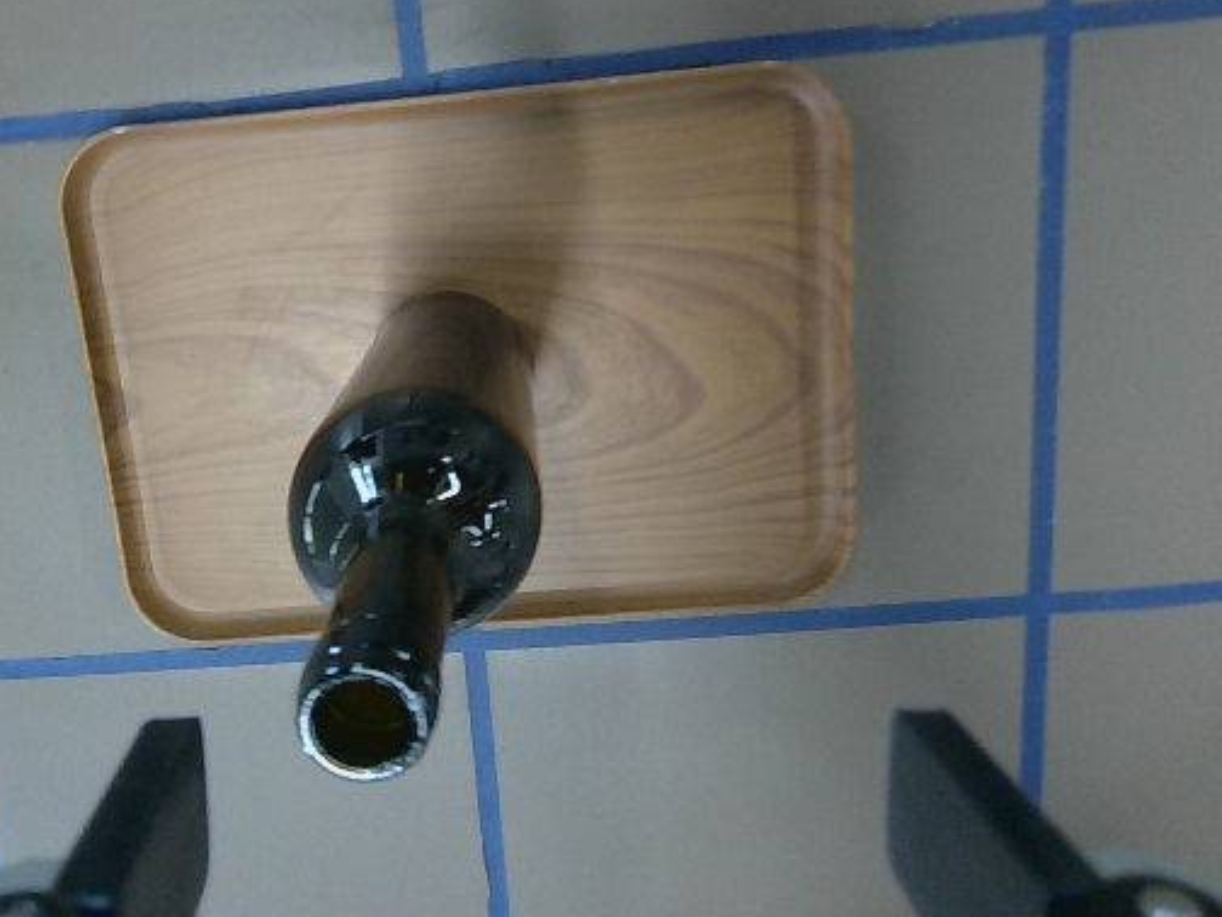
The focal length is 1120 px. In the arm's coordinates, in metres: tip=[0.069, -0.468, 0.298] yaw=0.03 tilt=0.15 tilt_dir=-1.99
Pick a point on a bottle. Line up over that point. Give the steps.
Bottle: at (415, 505)
Where the gripper would land: (530, 303)
Offset right in the picture: about -0.030 m
Offset up in the picture: about -0.016 m
Picture right, in the arm's axes = (cos(yaw), sin(yaw)) = (cos(0.03), sin(0.03)) = (1.000, 0.030)
Picture up, in the arm's axes = (-sin(yaw), cos(yaw)) = (-0.030, 1.000)
Move = offset right * picture right + offset up * picture up = -0.030 * (1.000, 0.030) + (-0.016) * (-0.030, 1.000) = (-0.030, -0.017) m
New position = tip + move = (0.069, -0.468) + (-0.030, -0.017) = (0.039, -0.485) m
Length of the move = sqrt((-0.030)^2 + (-0.017)^2) = 0.034 m
Lined up to begin with (within 0.02 m)? 0.034 >= 0.02, so no
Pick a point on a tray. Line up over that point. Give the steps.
Tray: at (658, 219)
Where the gripper would land: (530, 303)
Offset right in the picture: about 0.050 m
Offset up in the picture: about 0.034 m
Picture right, in the arm's axes = (cos(yaw), sin(yaw)) = (cos(0.03), sin(0.03)) = (1.000, 0.030)
Picture up, in the arm's axes = (-sin(yaw), cos(yaw)) = (-0.030, 1.000)
Move = offset right * picture right + offset up * picture up = 0.050 * (1.000, 0.030) + 0.034 * (-0.030, 1.000) = (0.049, 0.036) m
New position = tip + move = (0.069, -0.468) + (0.049, 0.036) = (0.118, -0.432) m
Length of the move = sqrt(0.049^2 + 0.036^2) = 0.061 m
Lined up to begin with (within 0.02 m)? 0.061 >= 0.02, so no
